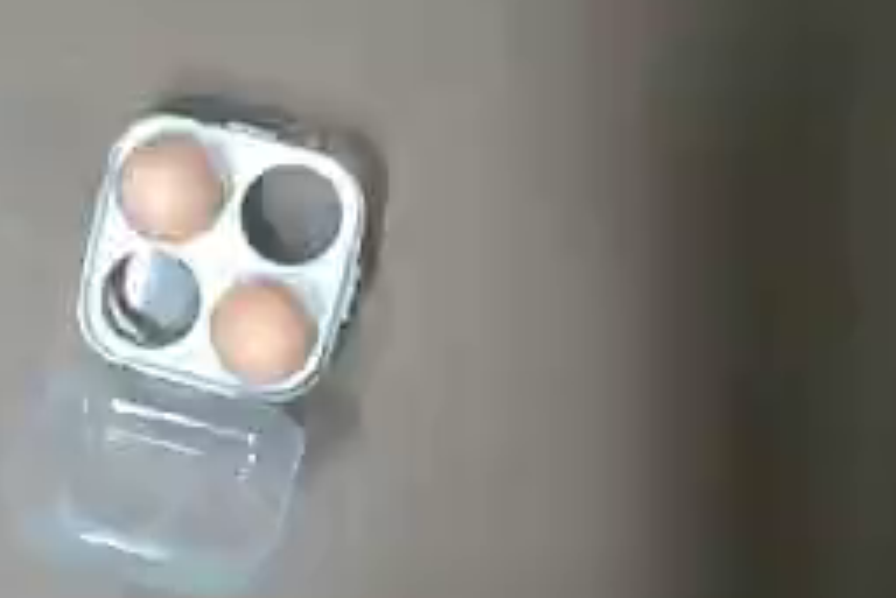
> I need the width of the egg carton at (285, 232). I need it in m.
Maybe 0.110 m.
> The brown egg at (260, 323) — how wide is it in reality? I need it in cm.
4.2 cm wide.
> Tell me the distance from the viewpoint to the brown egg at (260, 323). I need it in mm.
It's 539 mm away.
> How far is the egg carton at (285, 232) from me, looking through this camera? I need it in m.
About 0.562 m from the camera.
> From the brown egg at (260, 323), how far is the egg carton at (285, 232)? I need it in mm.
47 mm or so.
